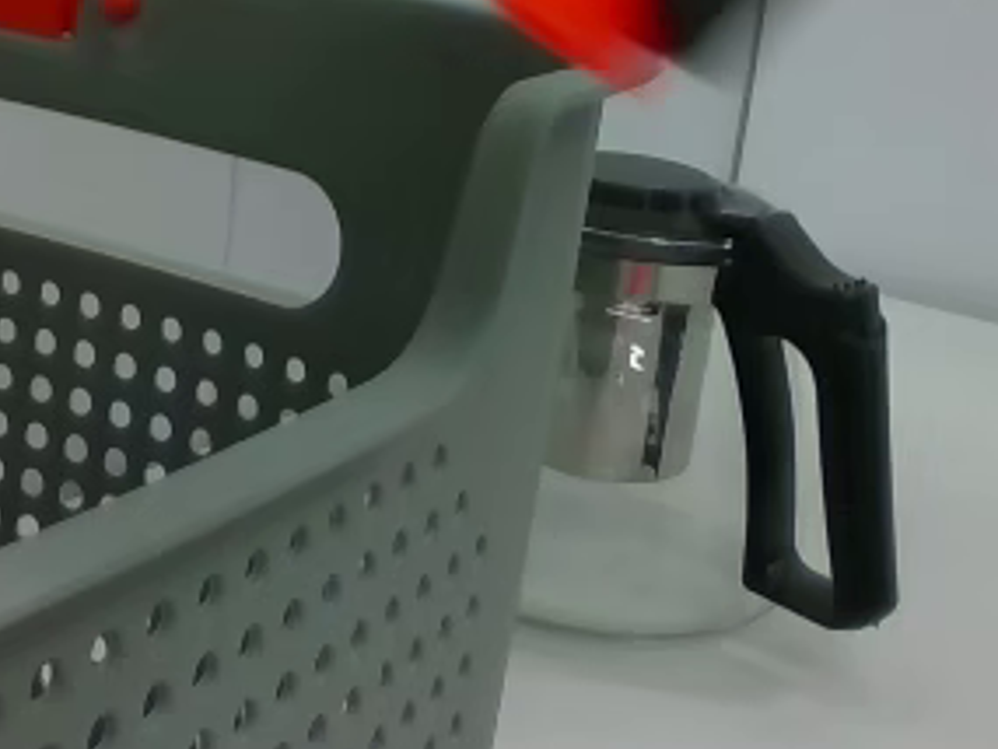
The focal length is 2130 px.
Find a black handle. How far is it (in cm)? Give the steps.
Location: (786, 292)
Edges: (790, 216), (831, 627)
Span in the image = √((831 - 790)² + (627 - 216)²) = 413 px
Actual span ≈ 10.9 cm
Depth = focal length × actual span / span in the image = 2130 × 10.9 / 413 = 56.2 cm
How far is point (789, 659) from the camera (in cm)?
59.0
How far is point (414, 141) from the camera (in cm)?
38.1
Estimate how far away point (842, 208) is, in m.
0.993
